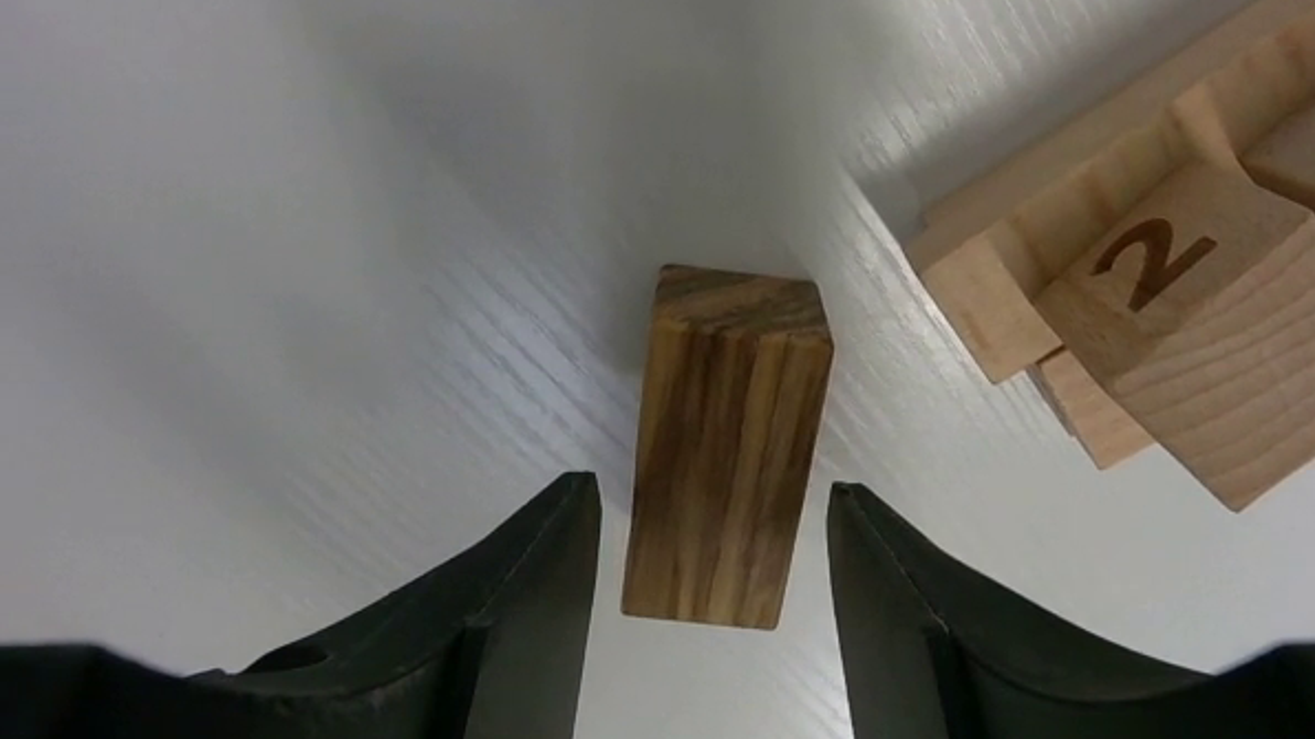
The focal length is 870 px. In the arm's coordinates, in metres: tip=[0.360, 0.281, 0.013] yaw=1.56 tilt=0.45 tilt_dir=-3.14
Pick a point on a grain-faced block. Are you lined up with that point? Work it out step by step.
Grain-faced block: pixel (738, 347)
Where the gripper would land: (705, 500)
Offset right in the image: about 0.005 m
Offset up in the image: about 0.028 m
Image right, in the arm's axes = (cos(yaw), sin(yaw)) = (cos(1.56), sin(1.56)) = (0.011, 1.000)
Image up, in the arm's axes = (-sin(yaw), cos(yaw)) = (-1.000, 0.011)
Move = offset right * image right + offset up * image up = 0.005 * (0.011, 1.000) + 0.028 * (-1.000, 0.011) = (-0.028, 0.005) m
Goal = tip + move = (0.360, 0.281) + (-0.028, 0.005) = (0.332, 0.286) m
Distance to move = sqrt((-0.028)^2 + 0.005^2) = 0.028 m
Lined up (within 0.02 m)? 0.028 >= 0.02, so no
